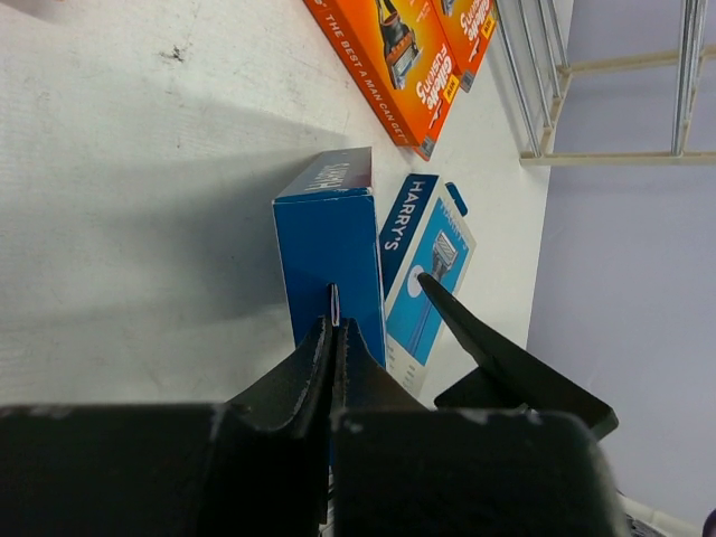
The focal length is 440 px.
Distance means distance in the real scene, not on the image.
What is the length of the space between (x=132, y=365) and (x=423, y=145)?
0.945 feet

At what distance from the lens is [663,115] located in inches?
28.03

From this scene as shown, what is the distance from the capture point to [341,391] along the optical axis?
0.084 metres

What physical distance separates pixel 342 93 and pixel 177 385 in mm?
231

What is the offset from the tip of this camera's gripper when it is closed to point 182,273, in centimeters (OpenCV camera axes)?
(-9.1, -1.7, 9.5)

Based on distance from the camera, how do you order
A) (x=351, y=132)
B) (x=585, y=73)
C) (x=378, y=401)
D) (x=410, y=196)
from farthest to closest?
(x=585, y=73) → (x=410, y=196) → (x=351, y=132) → (x=378, y=401)

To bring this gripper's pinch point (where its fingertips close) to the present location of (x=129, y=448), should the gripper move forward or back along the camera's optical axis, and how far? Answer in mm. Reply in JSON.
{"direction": "back", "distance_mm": 118}

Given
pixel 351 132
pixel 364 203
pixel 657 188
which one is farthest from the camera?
pixel 657 188

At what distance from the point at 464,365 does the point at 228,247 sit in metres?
0.410

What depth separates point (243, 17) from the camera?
0.251m

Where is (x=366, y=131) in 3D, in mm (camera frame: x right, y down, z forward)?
(9, -114, 354)

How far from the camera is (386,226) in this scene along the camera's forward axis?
387 mm

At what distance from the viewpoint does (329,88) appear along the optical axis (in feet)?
1.030

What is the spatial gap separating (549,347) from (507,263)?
0.275m

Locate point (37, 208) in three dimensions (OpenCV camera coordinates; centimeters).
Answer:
(-13.7, -2.8, 18.7)

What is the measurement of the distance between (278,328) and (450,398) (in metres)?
0.125

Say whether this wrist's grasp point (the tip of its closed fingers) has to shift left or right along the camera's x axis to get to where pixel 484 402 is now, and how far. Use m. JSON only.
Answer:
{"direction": "right", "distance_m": 0.081}

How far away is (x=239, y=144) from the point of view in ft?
0.859

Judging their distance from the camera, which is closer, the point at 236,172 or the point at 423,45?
the point at 236,172

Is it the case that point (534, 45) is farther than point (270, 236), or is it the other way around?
point (534, 45)

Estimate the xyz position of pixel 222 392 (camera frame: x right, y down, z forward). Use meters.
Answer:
(-0.084, 0.075, 0.277)

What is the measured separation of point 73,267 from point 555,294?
80.5cm

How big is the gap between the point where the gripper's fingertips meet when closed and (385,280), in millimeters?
214

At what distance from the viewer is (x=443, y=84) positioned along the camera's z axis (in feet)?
1.279

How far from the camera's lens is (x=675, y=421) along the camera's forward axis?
71.3 centimetres

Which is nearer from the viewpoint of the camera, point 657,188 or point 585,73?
point 585,73

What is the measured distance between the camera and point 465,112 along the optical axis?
0.486 m
